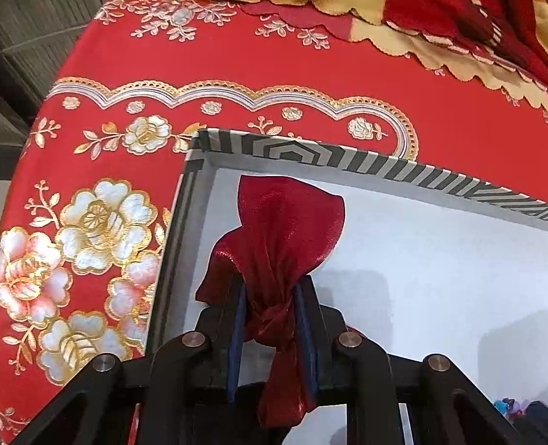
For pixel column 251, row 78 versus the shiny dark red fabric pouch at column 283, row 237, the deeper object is pixel column 251, row 78.
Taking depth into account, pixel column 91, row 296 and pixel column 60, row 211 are 2.2 inches apart.
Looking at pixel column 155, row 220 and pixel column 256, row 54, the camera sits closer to pixel column 155, row 220.
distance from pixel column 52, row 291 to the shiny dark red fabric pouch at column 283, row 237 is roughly 5.3 inches
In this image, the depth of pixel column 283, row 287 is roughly 4.3 inches.
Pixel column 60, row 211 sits 5.6 inches from the camera.
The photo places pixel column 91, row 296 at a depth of 5.3 inches.
